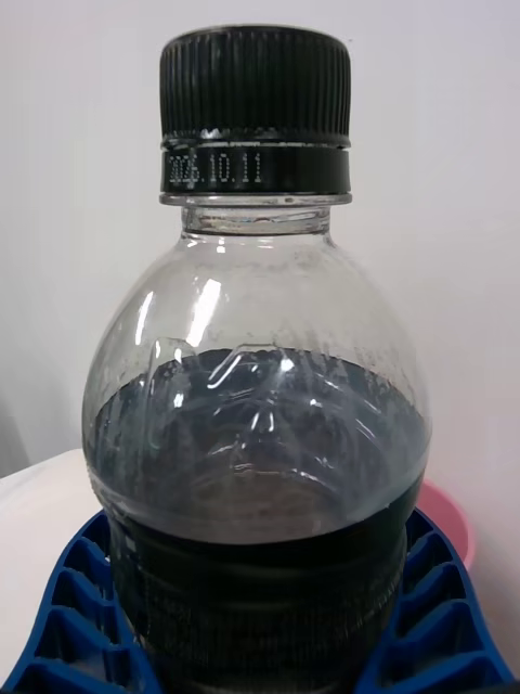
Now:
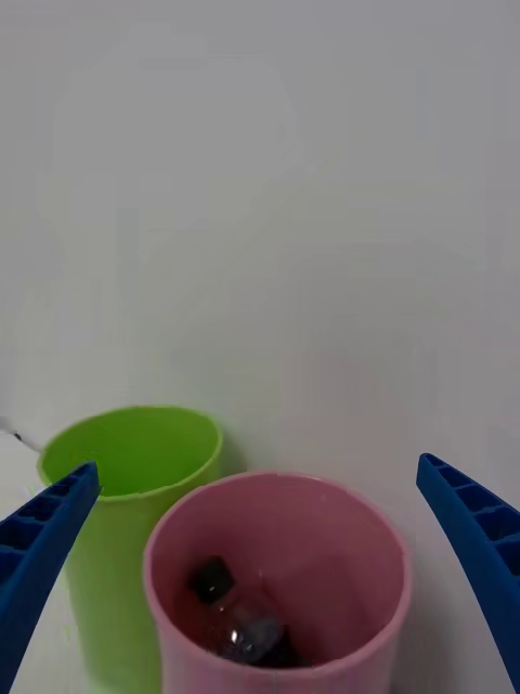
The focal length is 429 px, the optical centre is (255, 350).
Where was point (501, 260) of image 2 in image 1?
out of view
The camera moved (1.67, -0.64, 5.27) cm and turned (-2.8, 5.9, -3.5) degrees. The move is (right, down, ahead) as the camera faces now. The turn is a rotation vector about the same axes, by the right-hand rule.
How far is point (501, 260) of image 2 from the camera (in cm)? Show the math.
In image 1: out of view, so can't triangulate
Estimated depth: about 26.1 cm
